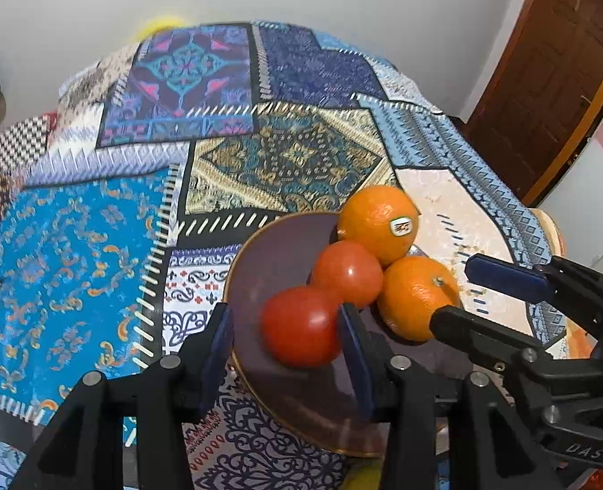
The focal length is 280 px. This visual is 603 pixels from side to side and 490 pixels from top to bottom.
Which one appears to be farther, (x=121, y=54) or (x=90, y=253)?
(x=121, y=54)

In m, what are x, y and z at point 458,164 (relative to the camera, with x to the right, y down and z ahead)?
(0.230, -0.115, 0.342)

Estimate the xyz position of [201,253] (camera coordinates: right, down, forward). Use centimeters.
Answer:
(-7.4, 0.6, 19.5)

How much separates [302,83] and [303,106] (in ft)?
0.183

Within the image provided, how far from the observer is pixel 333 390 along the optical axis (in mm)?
147

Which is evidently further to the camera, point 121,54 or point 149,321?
point 121,54

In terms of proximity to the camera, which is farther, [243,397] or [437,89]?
[437,89]

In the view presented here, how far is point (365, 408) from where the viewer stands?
70 mm

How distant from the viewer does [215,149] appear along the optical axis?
0.281m

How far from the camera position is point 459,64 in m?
1.380

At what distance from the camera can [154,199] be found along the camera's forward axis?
0.230 meters

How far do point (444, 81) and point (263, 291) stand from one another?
204.5 centimetres

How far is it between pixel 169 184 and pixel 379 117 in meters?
0.292

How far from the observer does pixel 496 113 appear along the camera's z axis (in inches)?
58.15

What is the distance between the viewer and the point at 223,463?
114 millimetres

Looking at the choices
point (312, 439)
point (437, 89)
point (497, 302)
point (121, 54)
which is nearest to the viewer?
point (312, 439)

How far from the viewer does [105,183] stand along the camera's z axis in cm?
23.8

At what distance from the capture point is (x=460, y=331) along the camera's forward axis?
0.097 meters

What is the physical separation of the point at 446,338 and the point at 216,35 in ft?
1.590

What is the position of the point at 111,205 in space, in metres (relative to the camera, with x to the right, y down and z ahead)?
(-0.182, -0.037, 0.218)

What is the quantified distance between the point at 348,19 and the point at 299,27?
34.78 inches

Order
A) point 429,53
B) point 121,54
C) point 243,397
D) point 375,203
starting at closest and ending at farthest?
point 243,397, point 375,203, point 121,54, point 429,53

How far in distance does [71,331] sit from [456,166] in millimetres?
462
